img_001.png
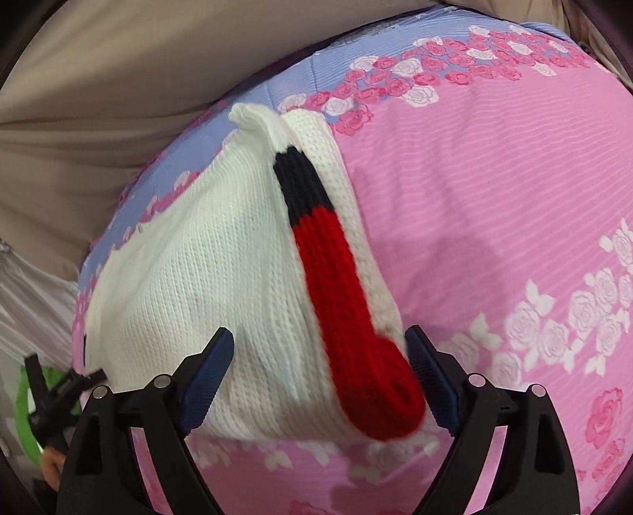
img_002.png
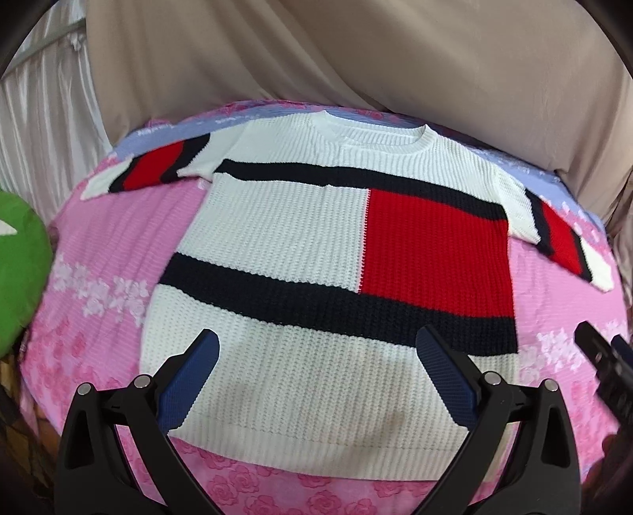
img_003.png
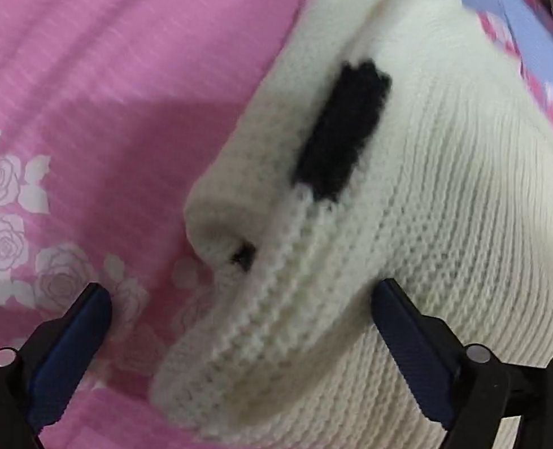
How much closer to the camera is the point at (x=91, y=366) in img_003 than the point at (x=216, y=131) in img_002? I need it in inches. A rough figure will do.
12 inches
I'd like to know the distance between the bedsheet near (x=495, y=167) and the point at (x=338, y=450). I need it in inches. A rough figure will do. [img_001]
~7 inches
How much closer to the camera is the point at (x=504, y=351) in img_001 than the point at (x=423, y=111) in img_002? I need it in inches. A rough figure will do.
14 inches
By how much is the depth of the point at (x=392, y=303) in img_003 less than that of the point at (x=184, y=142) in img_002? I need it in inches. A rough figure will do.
12 inches
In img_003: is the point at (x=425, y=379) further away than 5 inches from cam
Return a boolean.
False
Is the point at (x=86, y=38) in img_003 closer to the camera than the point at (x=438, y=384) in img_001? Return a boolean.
False
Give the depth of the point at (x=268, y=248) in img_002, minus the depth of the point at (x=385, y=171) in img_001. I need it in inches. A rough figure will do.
5 inches
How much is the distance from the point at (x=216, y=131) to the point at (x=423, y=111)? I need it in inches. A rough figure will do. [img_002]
~17 inches
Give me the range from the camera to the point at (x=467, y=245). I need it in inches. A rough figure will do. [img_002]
~11 inches
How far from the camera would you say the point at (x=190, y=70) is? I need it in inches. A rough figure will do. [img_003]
~5 inches
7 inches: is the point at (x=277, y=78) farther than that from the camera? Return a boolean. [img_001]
True
